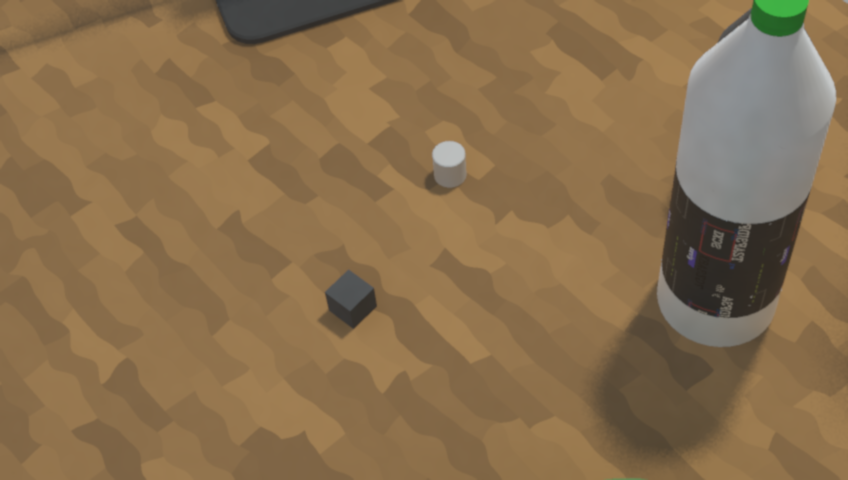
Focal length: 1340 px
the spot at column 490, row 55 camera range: 45 in
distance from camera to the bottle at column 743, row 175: 32 in
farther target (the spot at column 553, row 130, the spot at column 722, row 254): The spot at column 553, row 130
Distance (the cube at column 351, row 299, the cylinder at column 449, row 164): 6 in
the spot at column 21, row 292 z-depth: 41 in
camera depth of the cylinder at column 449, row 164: 42 in
